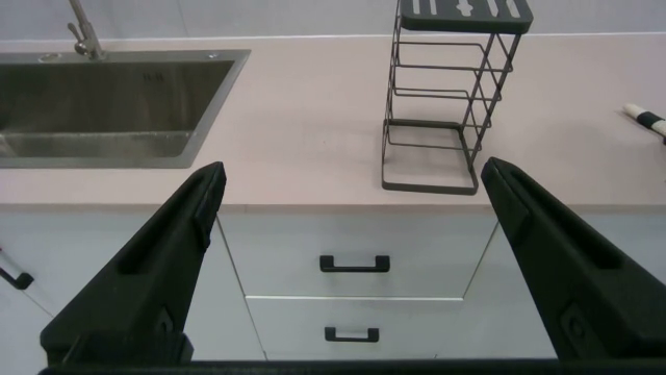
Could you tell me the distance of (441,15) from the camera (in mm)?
309

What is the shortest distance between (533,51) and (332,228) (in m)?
0.667

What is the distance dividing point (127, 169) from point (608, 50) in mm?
1005

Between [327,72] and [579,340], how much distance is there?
2.249ft

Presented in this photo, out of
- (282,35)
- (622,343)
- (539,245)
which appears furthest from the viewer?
(282,35)

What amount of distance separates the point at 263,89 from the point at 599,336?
0.645m

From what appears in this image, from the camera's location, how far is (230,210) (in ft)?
1.384

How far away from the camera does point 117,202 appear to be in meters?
0.423

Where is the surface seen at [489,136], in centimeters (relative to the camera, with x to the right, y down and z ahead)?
(23.5, -8.4, 51.7)

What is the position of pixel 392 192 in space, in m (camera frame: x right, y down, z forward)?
(0.074, 0.000, 0.429)

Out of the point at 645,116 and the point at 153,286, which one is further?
the point at 645,116

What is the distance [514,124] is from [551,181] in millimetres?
140

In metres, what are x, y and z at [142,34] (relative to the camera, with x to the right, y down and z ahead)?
(-0.485, -0.399, 0.865)

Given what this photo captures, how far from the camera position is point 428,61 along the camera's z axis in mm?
735

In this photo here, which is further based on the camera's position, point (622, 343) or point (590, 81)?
point (590, 81)

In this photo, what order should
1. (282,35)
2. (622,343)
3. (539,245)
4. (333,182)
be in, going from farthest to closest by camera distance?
(282,35)
(333,182)
(539,245)
(622,343)

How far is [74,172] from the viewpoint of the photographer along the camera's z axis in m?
0.468

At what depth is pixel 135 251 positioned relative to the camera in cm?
8.5

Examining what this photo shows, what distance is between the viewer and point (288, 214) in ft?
1.383

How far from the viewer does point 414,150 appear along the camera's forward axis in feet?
1.597

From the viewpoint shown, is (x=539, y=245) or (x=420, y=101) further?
(x=420, y=101)

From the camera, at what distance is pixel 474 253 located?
0.498 meters

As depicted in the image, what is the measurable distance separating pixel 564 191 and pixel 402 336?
0.408m
